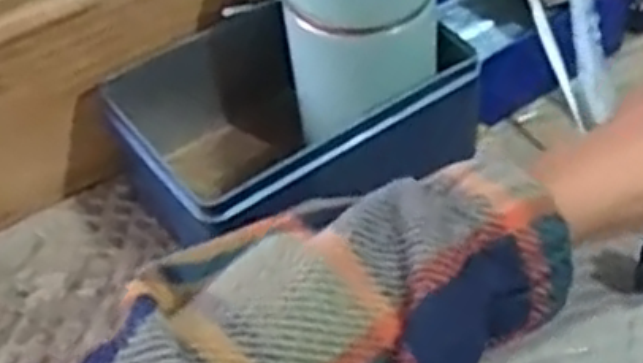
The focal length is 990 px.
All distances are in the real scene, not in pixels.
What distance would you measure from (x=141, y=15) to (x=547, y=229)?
0.208 metres

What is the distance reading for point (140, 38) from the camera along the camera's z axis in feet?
1.487

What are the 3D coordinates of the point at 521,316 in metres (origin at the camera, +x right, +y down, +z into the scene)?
(0.070, 0.047, 0.340)

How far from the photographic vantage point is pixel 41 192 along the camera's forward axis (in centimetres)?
48.5

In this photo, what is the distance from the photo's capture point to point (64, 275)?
459 mm

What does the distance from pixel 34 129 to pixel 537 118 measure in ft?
0.786

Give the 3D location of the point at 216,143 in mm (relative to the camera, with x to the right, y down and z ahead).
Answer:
(-51, -18, 501)

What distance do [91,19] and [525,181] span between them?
0.201 meters

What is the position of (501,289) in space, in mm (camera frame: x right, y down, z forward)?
(60, 36, 327)

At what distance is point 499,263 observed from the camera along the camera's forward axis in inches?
12.78

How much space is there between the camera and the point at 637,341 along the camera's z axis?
398 mm

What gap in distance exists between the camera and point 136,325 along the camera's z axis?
0.938ft

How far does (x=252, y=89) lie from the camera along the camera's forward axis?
0.499 metres

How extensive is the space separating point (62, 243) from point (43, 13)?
0.106 metres

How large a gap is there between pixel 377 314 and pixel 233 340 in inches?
1.82

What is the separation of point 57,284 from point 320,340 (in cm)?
19.5

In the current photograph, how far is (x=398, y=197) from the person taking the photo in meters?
0.333

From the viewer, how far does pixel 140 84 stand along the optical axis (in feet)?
1.521
